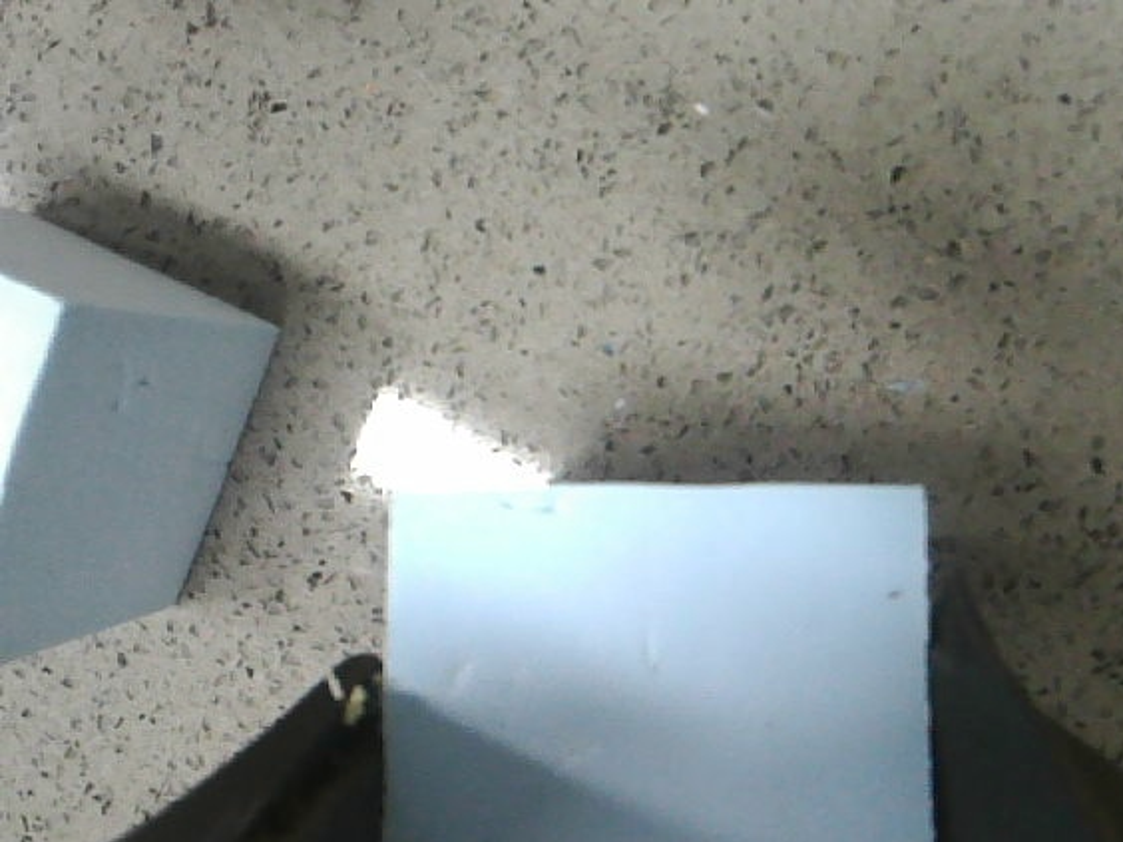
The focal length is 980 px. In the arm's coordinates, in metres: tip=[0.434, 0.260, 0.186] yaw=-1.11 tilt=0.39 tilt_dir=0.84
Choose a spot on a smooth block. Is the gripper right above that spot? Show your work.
Smooth block: pixel (130, 373)
Going straight down, the gripper lands at: (655, 723)
Offset right in the image ≈ -0.083 m
Offset up in the image ≈ 0.047 m
Image right, in the arm's axes = (cos(yaw), sin(yaw)) = (cos(-1.11), sin(-1.11)) = (0.445, -0.896)
Image up, in the arm's axes = (-sin(yaw), cos(yaw)) = (0.896, 0.445)
Move = offset right × image right + offset up × image up = -0.083 × (0.445, -0.896) + 0.047 × (0.896, 0.445) = (0.005, 0.095) m
New position = tip + move = (0.434, 0.260) + (0.005, 0.095) = (0.439, 0.355) m
Distance to move = √(0.005² + 0.095²) = 0.095 m
Lined up (within 0.02 m)? 0.095 ≥ 0.02, so no
